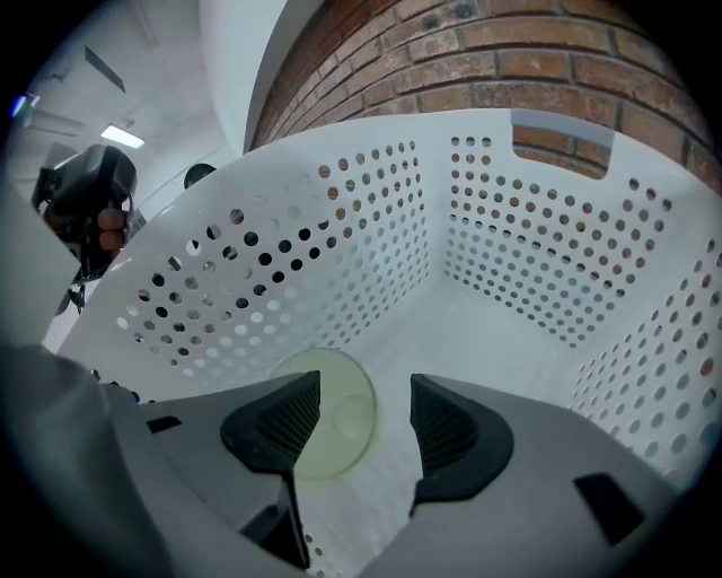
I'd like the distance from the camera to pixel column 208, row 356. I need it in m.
0.103 meters.

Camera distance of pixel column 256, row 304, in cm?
11.4 centimeters.

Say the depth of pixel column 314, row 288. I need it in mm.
138 millimeters.

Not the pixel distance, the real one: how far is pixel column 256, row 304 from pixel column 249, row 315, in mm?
11 millimeters.

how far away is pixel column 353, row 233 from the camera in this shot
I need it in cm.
13.6 centimeters.

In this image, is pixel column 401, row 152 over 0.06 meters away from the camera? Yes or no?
Yes.

